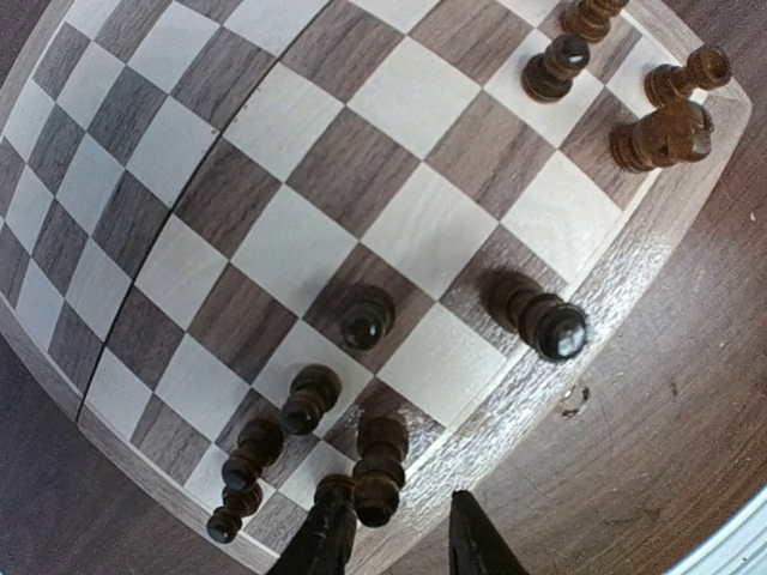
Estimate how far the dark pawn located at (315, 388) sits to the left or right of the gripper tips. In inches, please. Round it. left 1
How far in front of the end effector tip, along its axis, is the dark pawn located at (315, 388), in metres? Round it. 0.03
